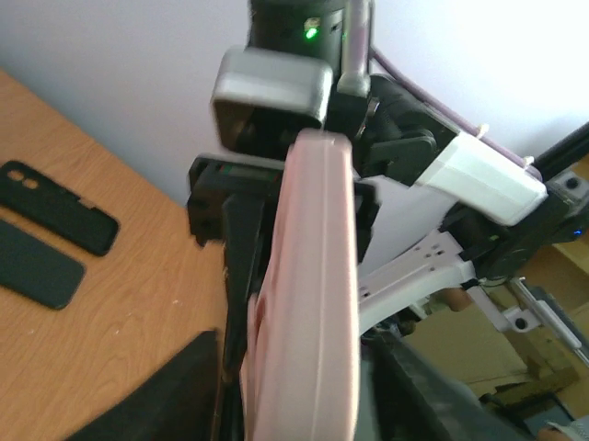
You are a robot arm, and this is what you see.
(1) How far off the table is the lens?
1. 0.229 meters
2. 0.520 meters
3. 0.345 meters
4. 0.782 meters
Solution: 3. 0.345 meters
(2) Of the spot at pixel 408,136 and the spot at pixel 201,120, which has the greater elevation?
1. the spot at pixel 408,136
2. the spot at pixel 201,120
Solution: 1. the spot at pixel 408,136
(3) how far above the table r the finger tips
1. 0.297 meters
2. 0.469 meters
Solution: 1. 0.297 meters
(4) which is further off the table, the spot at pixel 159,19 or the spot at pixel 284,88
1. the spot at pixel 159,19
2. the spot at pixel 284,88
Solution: 2. the spot at pixel 284,88
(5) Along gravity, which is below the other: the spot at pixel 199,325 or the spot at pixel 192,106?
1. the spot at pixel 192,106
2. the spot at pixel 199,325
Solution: 2. the spot at pixel 199,325
